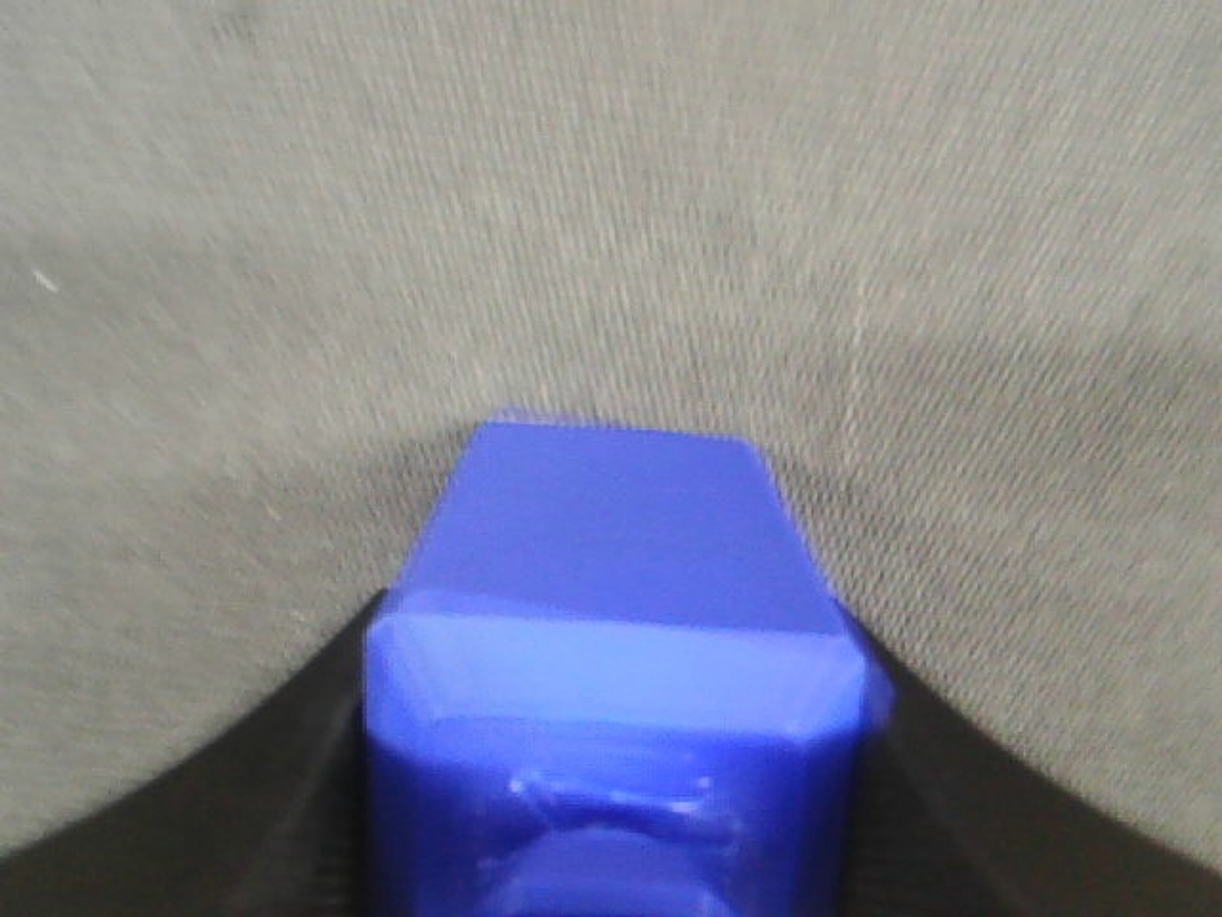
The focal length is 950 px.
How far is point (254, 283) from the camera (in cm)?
15.8
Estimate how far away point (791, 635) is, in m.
0.085
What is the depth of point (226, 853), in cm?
6.7
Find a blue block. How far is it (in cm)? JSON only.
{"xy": [613, 690], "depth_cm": 8.4}
